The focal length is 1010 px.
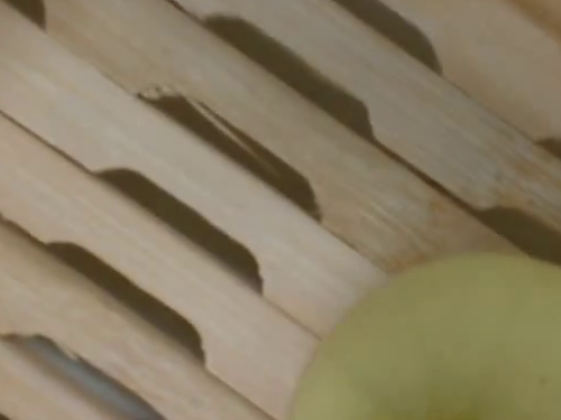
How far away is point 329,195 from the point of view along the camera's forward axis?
16.1 cm

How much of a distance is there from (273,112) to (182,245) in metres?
0.03

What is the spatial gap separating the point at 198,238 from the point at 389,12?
48 millimetres

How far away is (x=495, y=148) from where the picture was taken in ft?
0.53

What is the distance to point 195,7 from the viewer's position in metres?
0.17

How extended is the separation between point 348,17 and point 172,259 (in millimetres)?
48

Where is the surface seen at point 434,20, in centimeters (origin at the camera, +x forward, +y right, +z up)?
(16.2, 2.5, 3.0)

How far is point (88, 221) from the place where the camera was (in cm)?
16.4

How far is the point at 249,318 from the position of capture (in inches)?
6.33

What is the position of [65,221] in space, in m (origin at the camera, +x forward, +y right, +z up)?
(0.165, -0.034, -0.002)

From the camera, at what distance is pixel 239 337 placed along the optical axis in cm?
16.1

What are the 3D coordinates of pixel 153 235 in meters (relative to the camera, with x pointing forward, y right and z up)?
(0.163, -0.020, -0.004)

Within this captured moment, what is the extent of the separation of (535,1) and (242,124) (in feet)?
0.17

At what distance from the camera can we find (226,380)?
162 mm

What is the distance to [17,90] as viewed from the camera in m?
0.17

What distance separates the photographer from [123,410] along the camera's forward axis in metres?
0.17

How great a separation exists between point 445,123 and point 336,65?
0.065 feet

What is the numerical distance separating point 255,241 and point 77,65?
0.132 feet
